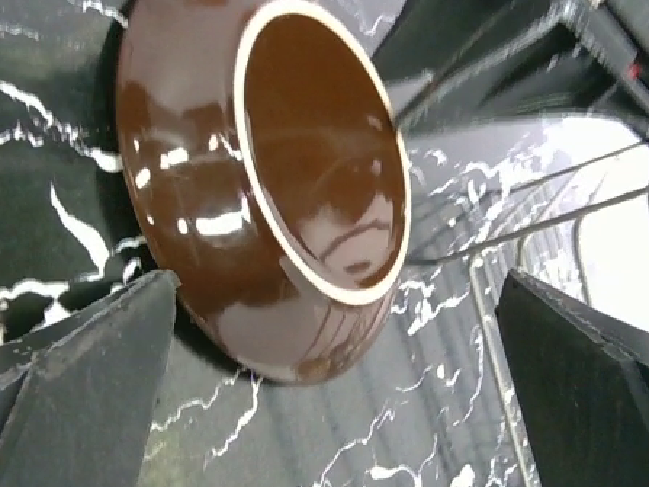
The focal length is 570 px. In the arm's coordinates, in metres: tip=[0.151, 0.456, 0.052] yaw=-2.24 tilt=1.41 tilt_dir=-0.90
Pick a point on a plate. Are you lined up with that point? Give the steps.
Plate: at (334, 288)
Spot straight below the gripper: (273, 292)
Error right in the picture ≈ 0.021 m
Error up in the picture ≈ 0.005 m
Picture right, in the arm's axes = (cos(yaw), sin(yaw)) = (cos(-2.24), sin(-2.24)) = (-0.620, -0.784)
Picture up, in the arm's axes = (-sin(yaw), cos(yaw)) = (0.784, -0.620)
Move = error right · picture right + error up · picture up = 0.021 · (-0.620, -0.784) + 0.005 · (0.784, -0.620) = (-0.009, -0.020) m
Goal = tip + move = (0.151, 0.456) + (-0.009, -0.020) = (0.142, 0.436) m
Distance to move = √((-0.009)² + (-0.020)²) = 0.022 m
Lined up (within 0.02 m)? 0.022 ≥ 0.02, so no
